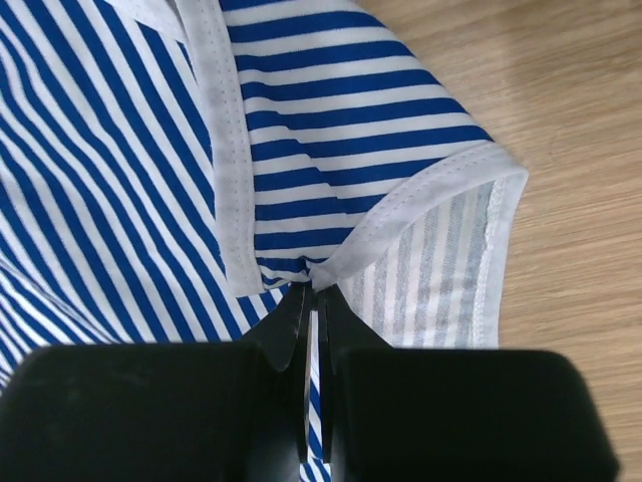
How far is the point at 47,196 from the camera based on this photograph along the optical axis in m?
0.162

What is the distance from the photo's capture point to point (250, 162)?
0.486ft

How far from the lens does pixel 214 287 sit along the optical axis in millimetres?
178

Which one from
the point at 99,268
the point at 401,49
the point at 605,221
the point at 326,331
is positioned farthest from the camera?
the point at 99,268

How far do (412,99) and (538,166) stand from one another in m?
0.054

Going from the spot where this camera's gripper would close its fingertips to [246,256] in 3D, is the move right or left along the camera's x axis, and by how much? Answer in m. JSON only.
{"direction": "left", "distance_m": 0.029}

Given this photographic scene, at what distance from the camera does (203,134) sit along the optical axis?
14.6cm

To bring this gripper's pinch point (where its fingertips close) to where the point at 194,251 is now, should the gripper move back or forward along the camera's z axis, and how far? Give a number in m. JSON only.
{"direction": "forward", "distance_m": 0.020}

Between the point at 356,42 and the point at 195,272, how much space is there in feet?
0.374

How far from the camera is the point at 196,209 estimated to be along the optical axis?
0.526 ft

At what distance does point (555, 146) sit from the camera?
141 mm

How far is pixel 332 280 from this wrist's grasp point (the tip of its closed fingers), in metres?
0.014

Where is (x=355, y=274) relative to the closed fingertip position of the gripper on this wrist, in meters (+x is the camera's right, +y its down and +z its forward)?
(0.017, -0.003, 0.019)

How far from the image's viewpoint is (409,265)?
0.167 meters

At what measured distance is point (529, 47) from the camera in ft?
0.420

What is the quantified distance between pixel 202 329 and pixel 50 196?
0.284ft

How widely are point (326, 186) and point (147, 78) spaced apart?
0.074 metres

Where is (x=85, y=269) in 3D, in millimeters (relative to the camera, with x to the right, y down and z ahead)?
(-108, 13, 178)

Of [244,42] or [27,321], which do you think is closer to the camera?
[244,42]

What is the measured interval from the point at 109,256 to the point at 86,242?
0.011 m

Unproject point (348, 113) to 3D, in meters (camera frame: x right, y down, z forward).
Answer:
(0.009, -0.045, 0.138)

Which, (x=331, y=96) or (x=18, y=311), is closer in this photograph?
(x=331, y=96)

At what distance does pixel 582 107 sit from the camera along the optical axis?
5.32 inches

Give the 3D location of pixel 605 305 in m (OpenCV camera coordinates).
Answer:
(0.123, 0.028, 0.169)

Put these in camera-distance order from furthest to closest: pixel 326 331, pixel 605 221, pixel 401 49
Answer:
pixel 605 221 > pixel 401 49 > pixel 326 331

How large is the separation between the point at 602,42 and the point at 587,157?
3.8 cm

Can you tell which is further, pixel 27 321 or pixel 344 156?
pixel 27 321
